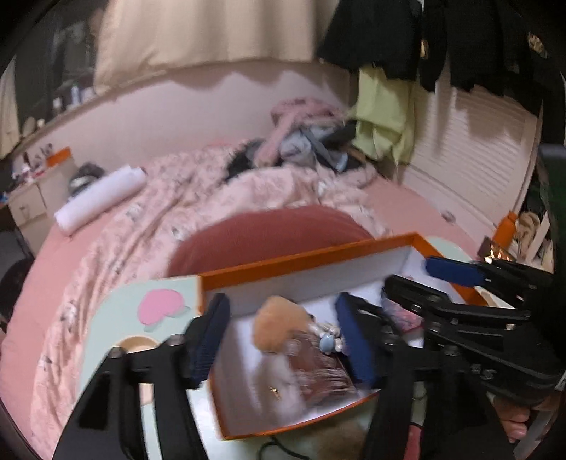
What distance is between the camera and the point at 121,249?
493mm

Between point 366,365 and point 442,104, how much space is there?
992 mm

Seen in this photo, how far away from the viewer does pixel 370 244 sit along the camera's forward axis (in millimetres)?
214

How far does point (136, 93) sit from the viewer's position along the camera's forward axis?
79.5cm

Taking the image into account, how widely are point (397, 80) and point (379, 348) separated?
103.0cm

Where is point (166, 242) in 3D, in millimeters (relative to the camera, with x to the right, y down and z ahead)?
(-295, 16, 499)

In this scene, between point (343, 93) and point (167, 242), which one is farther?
point (343, 93)

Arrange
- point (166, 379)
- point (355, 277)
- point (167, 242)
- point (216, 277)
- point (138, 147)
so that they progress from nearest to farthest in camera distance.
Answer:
point (166, 379), point (216, 277), point (355, 277), point (167, 242), point (138, 147)

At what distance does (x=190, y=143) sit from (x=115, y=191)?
50.5cm

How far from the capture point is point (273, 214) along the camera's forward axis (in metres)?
0.350

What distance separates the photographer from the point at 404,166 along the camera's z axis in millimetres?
875

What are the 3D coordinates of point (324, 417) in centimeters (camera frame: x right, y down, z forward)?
(2.3, 9.8, 8.6)

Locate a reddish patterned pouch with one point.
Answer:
(403, 315)

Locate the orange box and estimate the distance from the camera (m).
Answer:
(304, 260), 0.196 m

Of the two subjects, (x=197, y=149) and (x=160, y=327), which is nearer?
(x=160, y=327)

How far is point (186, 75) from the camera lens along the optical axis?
84.9cm

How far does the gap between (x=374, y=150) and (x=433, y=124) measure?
12.66 inches

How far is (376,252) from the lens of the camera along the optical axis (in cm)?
22.3

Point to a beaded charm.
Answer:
(327,336)

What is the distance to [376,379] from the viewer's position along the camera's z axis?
54 millimetres

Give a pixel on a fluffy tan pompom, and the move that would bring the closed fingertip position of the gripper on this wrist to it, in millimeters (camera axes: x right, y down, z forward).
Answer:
(274, 327), offset (-5, 39, 35)
